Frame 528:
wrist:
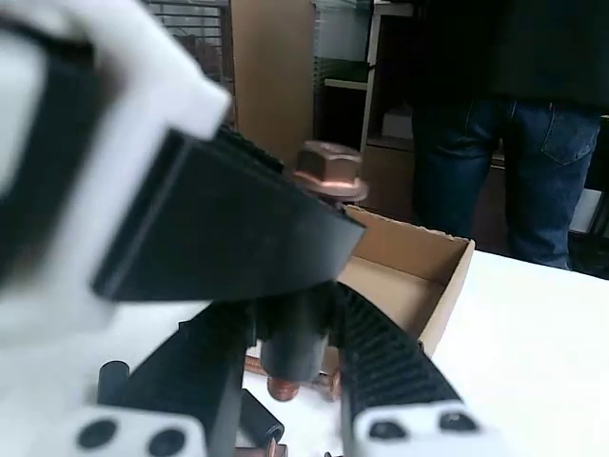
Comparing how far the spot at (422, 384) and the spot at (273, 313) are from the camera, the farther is the spot at (273, 313).
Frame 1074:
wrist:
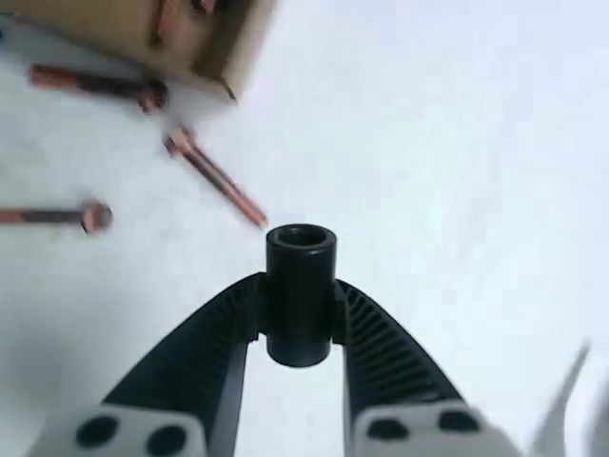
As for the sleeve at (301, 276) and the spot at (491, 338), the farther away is the spot at (491, 338).
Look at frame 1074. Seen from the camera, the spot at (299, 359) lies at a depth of 5 inches.
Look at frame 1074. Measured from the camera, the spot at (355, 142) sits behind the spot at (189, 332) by 6 inches.
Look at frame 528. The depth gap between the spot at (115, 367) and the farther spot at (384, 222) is 5 inches.
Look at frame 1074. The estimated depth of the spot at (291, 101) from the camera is 10 inches.
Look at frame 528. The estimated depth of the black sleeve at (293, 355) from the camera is 5 inches.
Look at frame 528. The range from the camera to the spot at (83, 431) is 3 inches.
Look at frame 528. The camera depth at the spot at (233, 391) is 4 inches.
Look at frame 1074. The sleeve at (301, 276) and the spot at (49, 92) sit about 8 inches from each other.
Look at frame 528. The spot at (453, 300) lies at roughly 13 inches from the camera.
